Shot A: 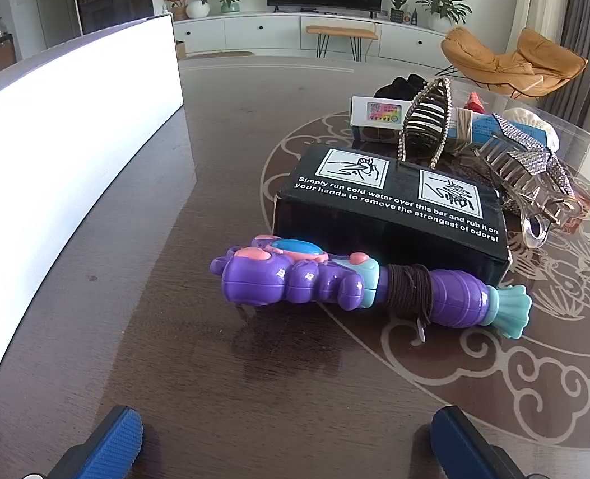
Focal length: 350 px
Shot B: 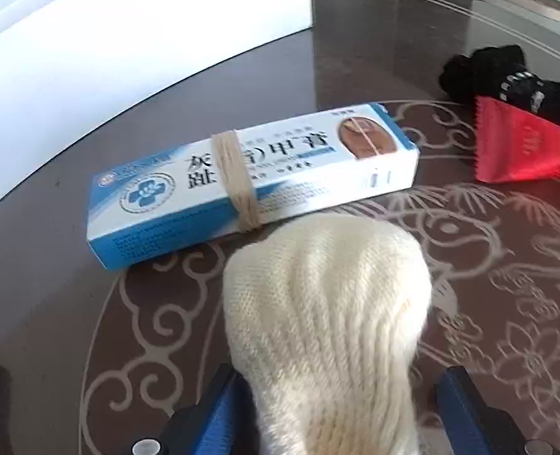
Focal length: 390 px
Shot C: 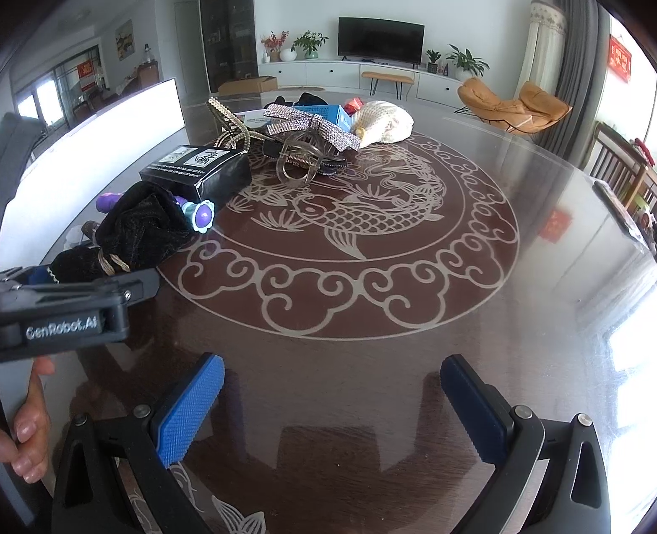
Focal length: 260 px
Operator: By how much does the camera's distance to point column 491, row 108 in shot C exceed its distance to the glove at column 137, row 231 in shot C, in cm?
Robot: 114.2
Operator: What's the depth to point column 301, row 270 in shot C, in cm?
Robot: 15.3
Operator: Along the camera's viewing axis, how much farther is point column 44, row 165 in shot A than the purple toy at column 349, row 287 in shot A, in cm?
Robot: 3.6
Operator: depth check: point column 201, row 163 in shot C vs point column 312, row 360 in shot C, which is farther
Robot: point column 201, row 163 in shot C
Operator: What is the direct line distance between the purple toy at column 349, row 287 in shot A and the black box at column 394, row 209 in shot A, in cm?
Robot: 4.9
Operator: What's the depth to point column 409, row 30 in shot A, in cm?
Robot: 225.6
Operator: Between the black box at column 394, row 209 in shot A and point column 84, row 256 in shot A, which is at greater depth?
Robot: point column 84, row 256 in shot A
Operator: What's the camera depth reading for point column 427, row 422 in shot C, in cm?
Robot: 9.7
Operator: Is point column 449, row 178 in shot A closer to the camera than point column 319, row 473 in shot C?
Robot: no
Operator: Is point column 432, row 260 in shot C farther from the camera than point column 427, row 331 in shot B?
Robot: yes
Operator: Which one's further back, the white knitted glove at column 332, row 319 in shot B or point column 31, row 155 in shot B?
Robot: point column 31, row 155 in shot B
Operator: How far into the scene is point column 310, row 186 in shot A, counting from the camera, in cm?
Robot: 16.3
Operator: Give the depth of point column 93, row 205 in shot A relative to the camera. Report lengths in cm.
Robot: 22.7
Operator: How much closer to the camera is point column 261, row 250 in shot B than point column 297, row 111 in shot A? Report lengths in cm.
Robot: 22.4
